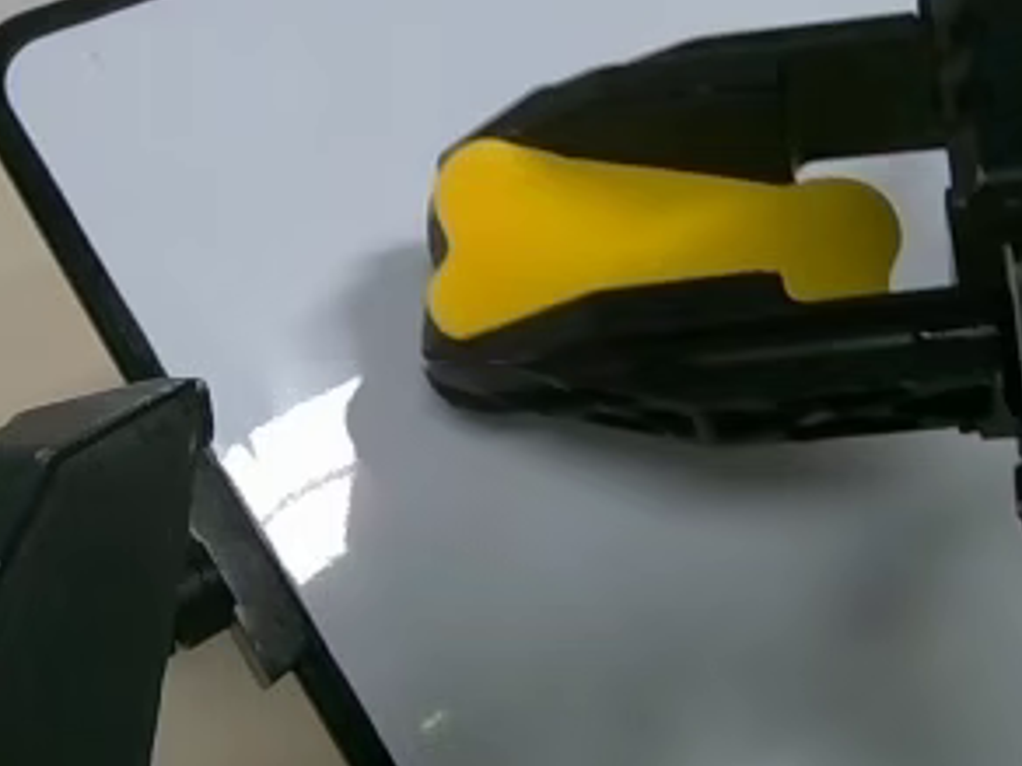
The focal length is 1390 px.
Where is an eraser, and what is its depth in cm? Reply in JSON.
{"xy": [638, 239], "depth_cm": 18.9}
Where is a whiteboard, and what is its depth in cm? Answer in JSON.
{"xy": [733, 694], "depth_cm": 19.4}
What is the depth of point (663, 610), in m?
0.195
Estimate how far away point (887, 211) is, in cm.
18.9
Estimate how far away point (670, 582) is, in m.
0.197
